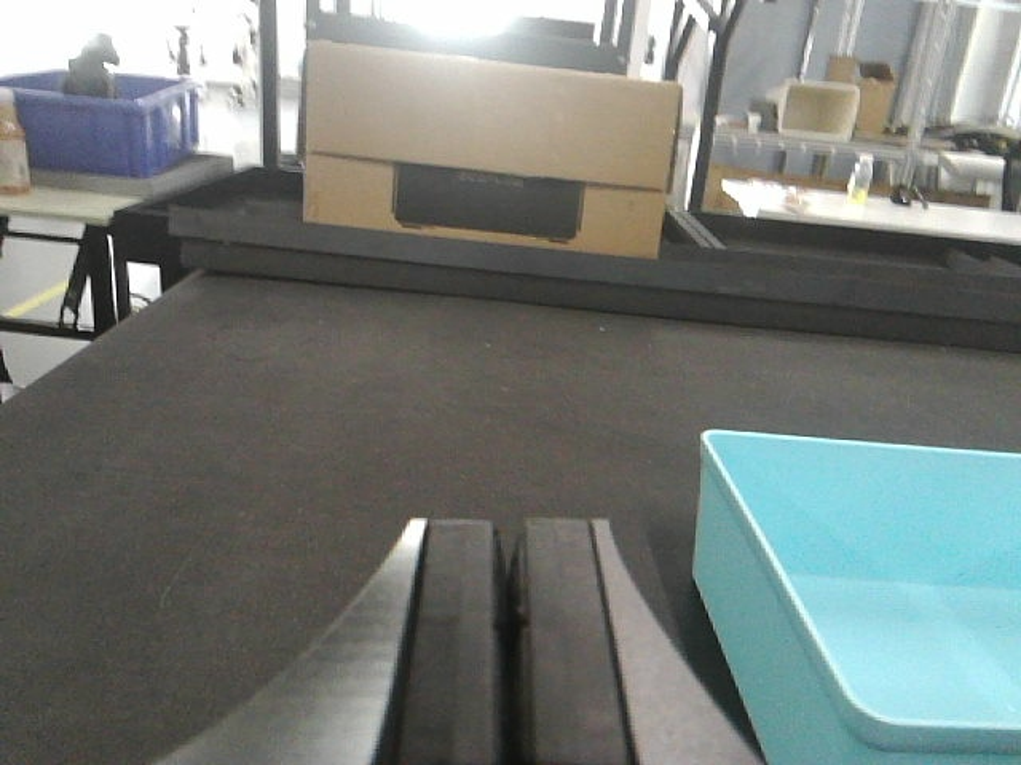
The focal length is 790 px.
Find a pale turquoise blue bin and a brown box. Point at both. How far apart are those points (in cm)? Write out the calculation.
Pale turquoise blue bin: at (859, 564), depth: about 53.3 cm
Brown box: at (544, 158), depth: about 98.9 cm
Offset across the image: about 42.5 cm
Depth offset = 98.9 - 53.3 = 45.6 cm
Total distance = sqrt(offset across the image^2 + depth offset^2) = sqrt(42.5^2 + 45.6^2) = 62.3 cm
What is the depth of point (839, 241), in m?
1.97
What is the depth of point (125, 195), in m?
1.54
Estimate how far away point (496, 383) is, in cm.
78.6
